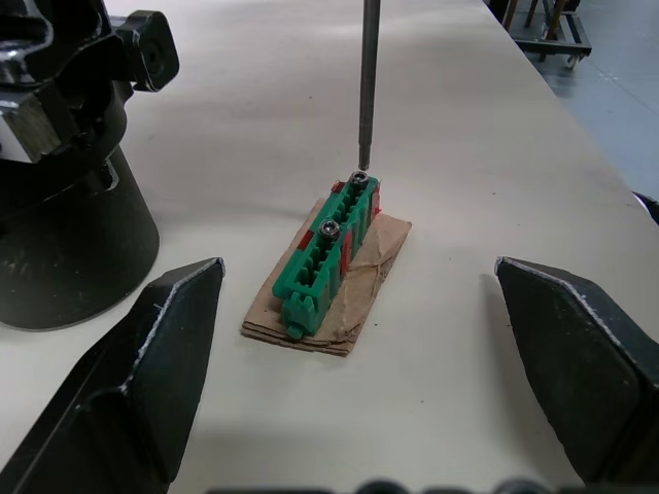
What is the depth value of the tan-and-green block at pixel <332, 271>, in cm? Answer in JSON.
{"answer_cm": 9.4}
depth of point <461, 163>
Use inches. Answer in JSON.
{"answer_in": 5.7}
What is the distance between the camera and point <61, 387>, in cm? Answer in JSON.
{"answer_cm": 6.1}
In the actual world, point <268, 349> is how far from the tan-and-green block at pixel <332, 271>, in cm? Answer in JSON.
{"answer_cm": 2.4}
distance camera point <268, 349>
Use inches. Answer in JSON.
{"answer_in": 3.7}
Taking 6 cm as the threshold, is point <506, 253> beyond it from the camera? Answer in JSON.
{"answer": true}
